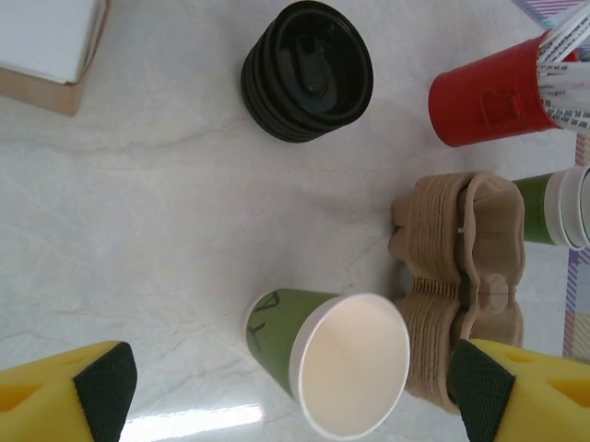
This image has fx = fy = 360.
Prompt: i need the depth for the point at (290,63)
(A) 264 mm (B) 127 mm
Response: (A)

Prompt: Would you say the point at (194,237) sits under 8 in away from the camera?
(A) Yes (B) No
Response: (B)

